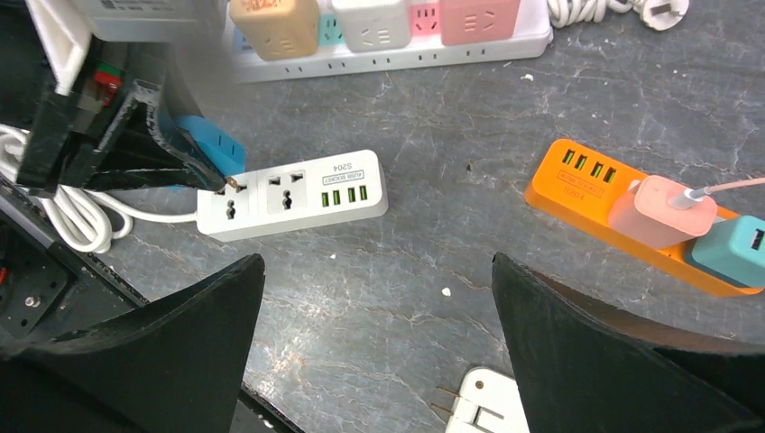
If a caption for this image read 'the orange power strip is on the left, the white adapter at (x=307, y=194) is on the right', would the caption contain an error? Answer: Yes
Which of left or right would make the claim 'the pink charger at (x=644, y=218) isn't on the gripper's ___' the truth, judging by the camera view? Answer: Left
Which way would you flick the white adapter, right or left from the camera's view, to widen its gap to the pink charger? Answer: Left
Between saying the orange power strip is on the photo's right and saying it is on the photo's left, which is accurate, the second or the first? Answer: The first
